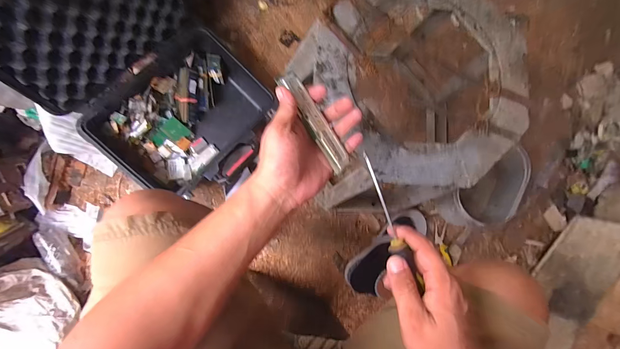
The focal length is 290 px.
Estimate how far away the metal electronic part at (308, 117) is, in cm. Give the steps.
Edge pixels: (285, 75), (344, 168)
True size ≈ 13.0 cm
Size in the image = √((344 - 285)² + (168 - 75)²) = 110 px
Depth = focal length · true size / size in the image = 290 · 13.0 / 110 = 34.3 cm
